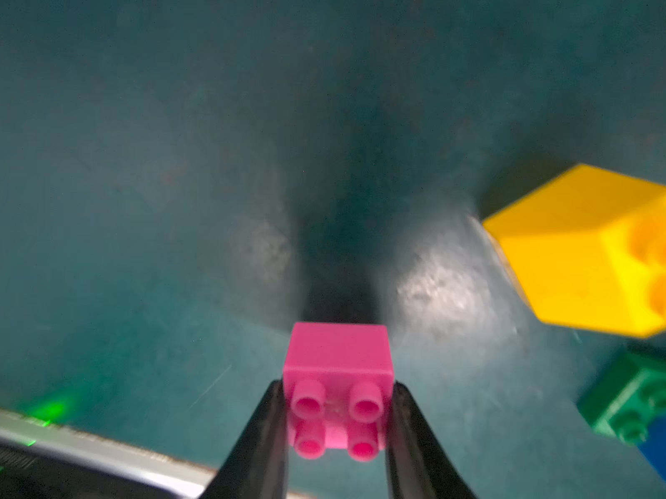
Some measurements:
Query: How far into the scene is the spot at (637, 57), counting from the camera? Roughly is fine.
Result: Around 68mm
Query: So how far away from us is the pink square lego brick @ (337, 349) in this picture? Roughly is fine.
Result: Around 83mm
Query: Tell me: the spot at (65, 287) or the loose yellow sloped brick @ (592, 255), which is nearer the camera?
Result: The loose yellow sloped brick @ (592, 255)
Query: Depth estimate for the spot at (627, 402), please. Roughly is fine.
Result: Around 101mm
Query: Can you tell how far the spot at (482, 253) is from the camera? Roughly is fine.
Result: Around 93mm
